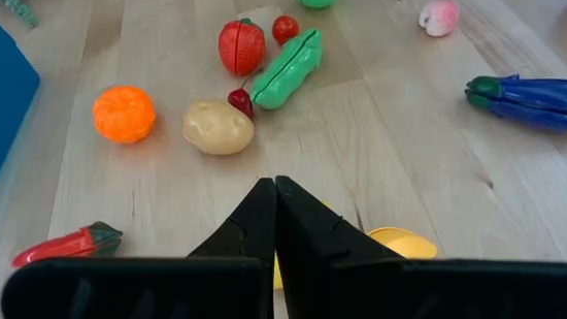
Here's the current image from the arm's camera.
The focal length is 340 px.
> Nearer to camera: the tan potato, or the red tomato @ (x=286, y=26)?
the tan potato
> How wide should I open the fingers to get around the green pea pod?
roughly 29 millimetres
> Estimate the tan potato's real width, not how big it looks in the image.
roughly 52 millimetres
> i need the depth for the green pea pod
roughly 274 millimetres
